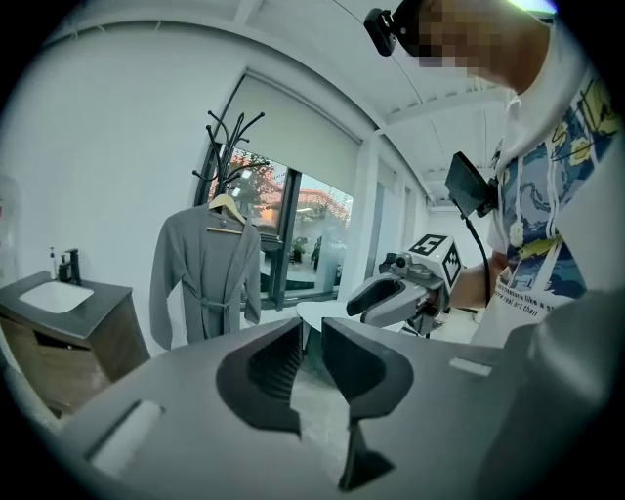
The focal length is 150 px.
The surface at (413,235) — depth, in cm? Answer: 262
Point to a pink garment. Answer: No pink garment visible.
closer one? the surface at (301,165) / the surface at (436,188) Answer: surface at (301,165)
